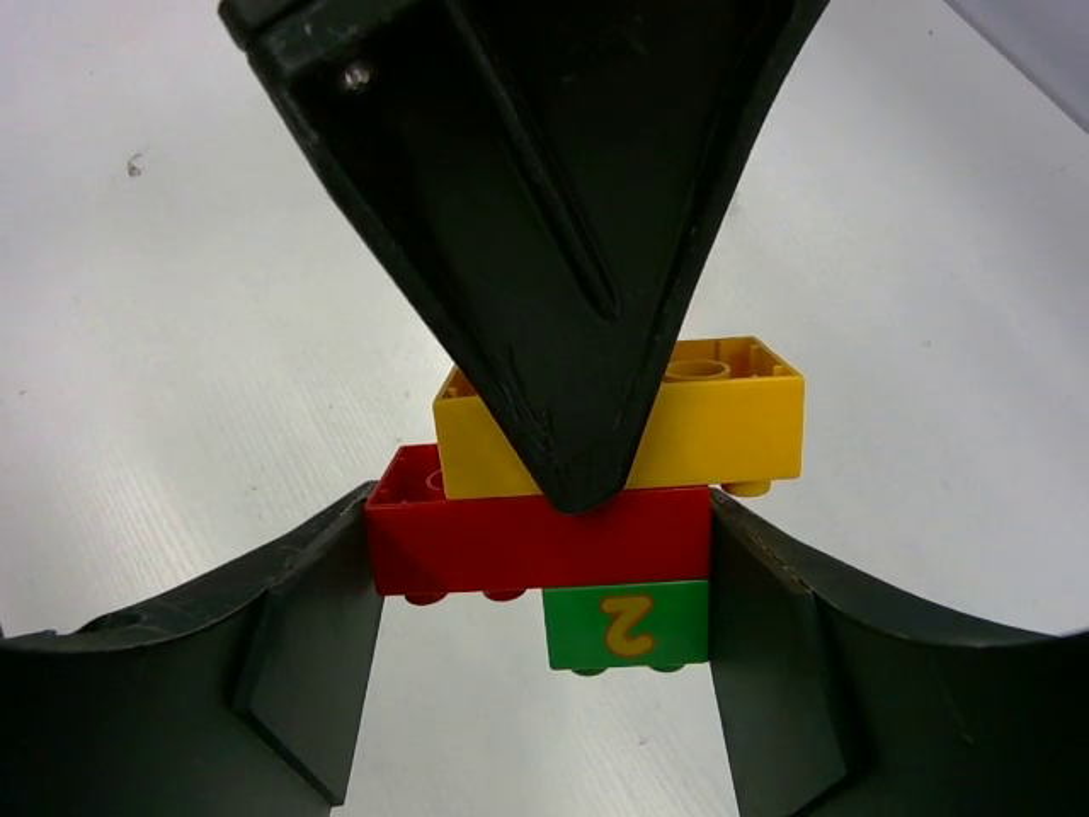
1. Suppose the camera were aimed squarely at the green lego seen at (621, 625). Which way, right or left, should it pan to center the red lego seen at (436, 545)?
left
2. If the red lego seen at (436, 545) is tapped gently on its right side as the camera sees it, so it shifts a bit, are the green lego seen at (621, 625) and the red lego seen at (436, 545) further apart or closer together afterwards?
further apart
